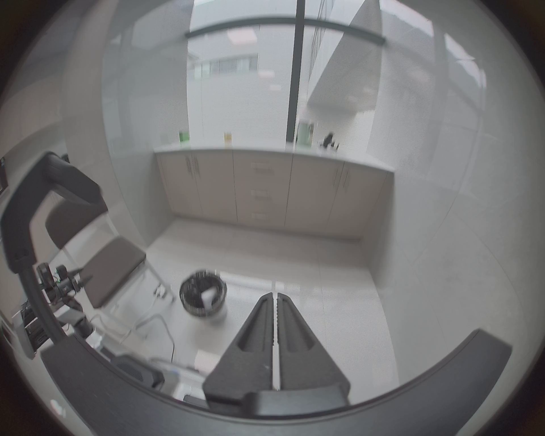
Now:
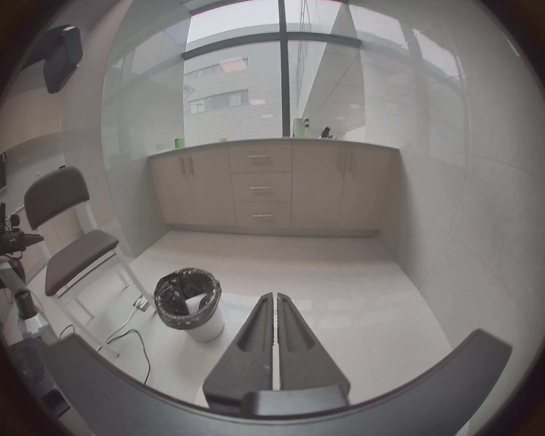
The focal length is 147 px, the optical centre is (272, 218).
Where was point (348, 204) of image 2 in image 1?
[337, 214]
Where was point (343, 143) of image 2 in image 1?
[341, 162]
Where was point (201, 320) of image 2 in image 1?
[213, 311]
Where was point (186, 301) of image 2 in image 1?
[202, 296]
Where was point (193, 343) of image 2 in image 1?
[206, 323]
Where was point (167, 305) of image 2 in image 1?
[188, 299]
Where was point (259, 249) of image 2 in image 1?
[256, 243]
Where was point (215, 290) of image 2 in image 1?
[223, 290]
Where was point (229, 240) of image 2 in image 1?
[230, 232]
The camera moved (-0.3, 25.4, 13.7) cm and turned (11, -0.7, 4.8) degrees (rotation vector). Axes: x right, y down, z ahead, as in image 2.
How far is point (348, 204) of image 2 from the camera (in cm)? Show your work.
In image 1: (337, 214)
Lens distortion: too large to triangulate
Depth: about 103.9 cm
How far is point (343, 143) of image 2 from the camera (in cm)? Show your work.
In image 1: (341, 162)
Lens distortion: too large to triangulate
Depth: about 86.4 cm
